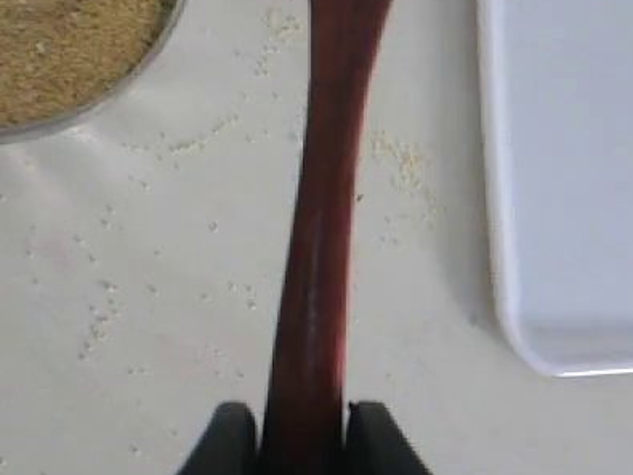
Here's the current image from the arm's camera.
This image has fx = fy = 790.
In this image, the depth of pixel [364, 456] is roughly 9.8 cm.
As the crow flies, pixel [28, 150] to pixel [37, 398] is 9.2 cm.
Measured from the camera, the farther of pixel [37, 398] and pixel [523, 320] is pixel [523, 320].
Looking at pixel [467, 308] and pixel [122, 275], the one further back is pixel [467, 308].
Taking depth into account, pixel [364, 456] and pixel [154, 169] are 23.2 cm apart.
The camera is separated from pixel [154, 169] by 31.2 cm.
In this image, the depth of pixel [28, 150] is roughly 29.7 cm.
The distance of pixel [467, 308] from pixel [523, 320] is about 2.7 cm.
